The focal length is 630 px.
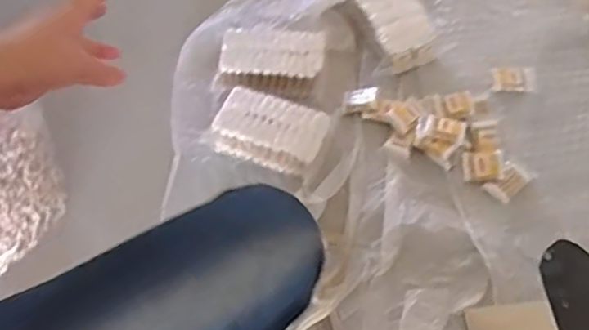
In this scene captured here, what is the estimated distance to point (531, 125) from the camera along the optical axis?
121.0cm

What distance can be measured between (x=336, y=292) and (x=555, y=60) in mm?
689

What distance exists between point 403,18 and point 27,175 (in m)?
0.779

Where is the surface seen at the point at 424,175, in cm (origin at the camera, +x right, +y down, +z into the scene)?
(24.2, 1.9, 117.2)

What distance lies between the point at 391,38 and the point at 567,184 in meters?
0.430

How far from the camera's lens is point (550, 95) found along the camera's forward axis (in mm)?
1239

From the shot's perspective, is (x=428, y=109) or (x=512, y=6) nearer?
(x=428, y=109)

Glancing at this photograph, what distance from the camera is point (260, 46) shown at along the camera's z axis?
124.9 centimetres

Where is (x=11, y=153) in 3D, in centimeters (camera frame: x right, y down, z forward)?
(-47.0, -2.0, 104.3)

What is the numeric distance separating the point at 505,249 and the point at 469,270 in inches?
3.02

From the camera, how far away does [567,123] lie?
120.8 cm

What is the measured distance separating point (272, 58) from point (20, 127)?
0.474 m

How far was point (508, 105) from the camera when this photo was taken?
1.231m

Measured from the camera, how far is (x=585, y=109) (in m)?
1.220

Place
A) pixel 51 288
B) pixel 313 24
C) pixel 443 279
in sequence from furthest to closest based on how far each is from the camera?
pixel 313 24 → pixel 443 279 → pixel 51 288

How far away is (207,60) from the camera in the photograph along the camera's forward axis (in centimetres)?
129.4

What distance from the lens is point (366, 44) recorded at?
1315mm

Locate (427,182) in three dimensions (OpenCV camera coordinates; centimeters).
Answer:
(24.6, 3.3, 116.5)

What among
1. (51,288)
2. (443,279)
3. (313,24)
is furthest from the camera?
(313,24)

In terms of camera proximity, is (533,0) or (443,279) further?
(533,0)

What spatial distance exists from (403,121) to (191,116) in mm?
421

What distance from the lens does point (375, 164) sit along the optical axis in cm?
118.3

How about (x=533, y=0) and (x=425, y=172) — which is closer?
(x=425, y=172)
